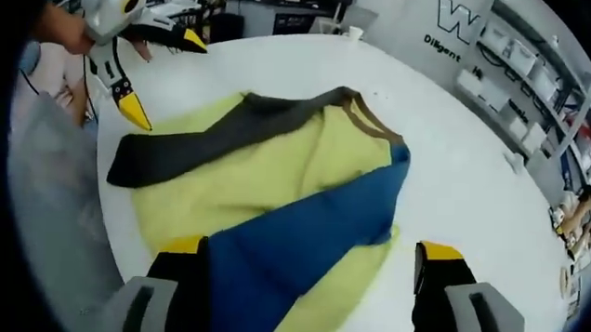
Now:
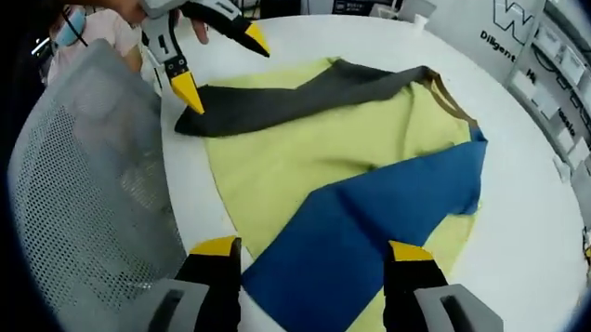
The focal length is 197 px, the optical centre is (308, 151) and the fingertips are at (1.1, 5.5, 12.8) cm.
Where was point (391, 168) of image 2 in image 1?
[287, 209]
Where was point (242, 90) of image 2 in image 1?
[158, 137]
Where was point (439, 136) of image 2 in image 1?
[349, 163]
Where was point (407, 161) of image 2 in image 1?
[305, 199]
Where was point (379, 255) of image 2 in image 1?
[276, 294]
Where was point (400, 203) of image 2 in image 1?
[292, 244]
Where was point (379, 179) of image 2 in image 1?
[272, 222]
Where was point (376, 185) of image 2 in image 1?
[269, 228]
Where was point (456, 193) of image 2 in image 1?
[361, 225]
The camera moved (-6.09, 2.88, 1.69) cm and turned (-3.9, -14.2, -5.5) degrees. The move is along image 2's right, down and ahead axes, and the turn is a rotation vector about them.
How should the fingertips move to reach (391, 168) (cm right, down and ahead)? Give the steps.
Match in image 1: (287, 209)
Lens distortion: too large to triangulate
Estimated depth ≈ 17.5 cm
Right of the camera ≈ 7.9 cm
Down from the camera ≈ 1.7 cm
From the fingertips = (right, down, depth) - fingertips = (7.9, 1.7, 17.5) - (1.1, 5.5, 12.8) = (6.8, -3.8, 4.7) cm
Would the fingertips close on that exact spot? no
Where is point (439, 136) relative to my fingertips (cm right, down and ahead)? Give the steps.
Match in image 1: (349, 163)
Lens distortion: too large to triangulate
Estimated depth ≈ 23.1 cm
Right of the camera ≈ 18.1 cm
Down from the camera ≈ -2.1 cm
From the fingertips = (right, down, depth) - fingertips = (18.1, -2.1, 23.1) - (1.1, 5.5, 12.8) = (17.0, -7.6, 10.3) cm
Would the fingertips close on that exact spot? no
